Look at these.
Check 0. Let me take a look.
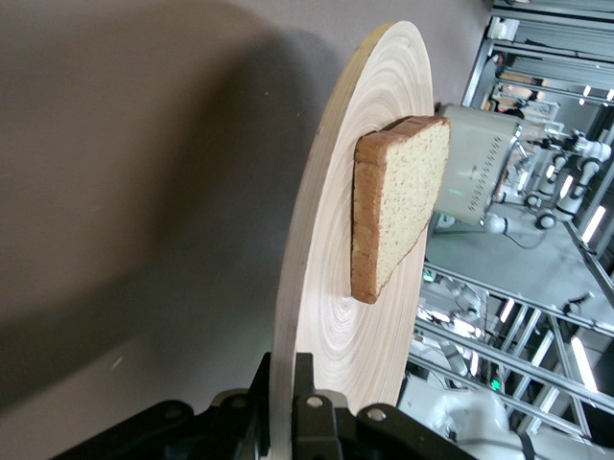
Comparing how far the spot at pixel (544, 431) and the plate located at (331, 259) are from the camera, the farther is the spot at pixel (544, 431).
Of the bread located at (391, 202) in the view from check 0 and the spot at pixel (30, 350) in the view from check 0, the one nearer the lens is the spot at pixel (30, 350) in the view from check 0.
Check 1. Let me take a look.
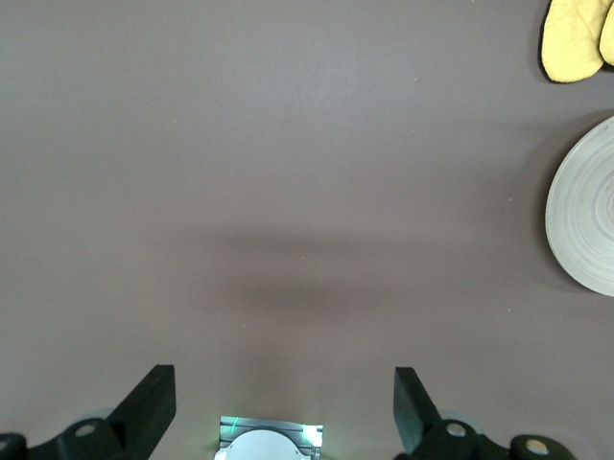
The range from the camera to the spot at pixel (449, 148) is 57.1 centimetres.
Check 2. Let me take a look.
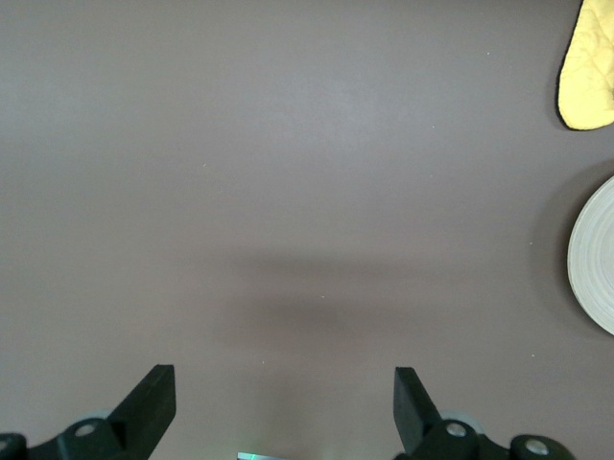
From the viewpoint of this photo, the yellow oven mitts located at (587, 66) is 52.3 centimetres away.
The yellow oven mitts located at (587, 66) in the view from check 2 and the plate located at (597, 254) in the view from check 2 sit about 27.5 centimetres from each other.
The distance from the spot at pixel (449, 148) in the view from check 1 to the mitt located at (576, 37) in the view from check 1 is 21.7 centimetres.
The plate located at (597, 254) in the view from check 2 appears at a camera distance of 56.2 centimetres.
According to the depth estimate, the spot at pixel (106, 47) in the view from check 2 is 59.6 centimetres from the camera.
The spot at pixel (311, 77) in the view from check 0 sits 26.3 centimetres from the camera.
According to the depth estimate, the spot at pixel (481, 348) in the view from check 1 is 65.3 centimetres from the camera.
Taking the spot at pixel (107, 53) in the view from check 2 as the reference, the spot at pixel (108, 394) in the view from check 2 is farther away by 11.5 centimetres.
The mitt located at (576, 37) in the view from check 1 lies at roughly 51.4 centimetres from the camera.
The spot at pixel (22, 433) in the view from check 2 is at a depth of 74.8 centimetres.
